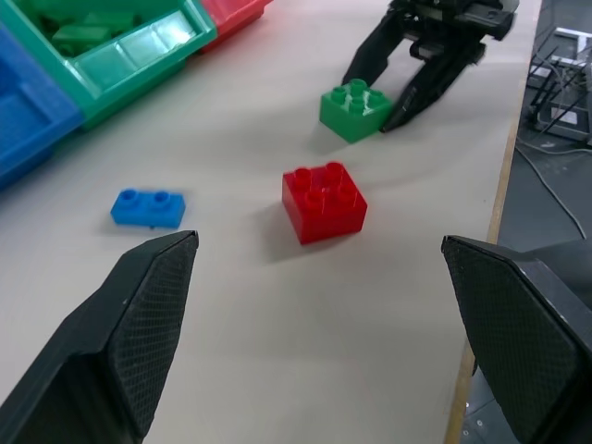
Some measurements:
Which direction, right or left, must x grow across the image so that the small blue block at (161, 208) gets a larger x than the red block at (326, 205)? left
Is the small blue block at (161, 208)'s pixel x-coordinate greater than half the image width? no
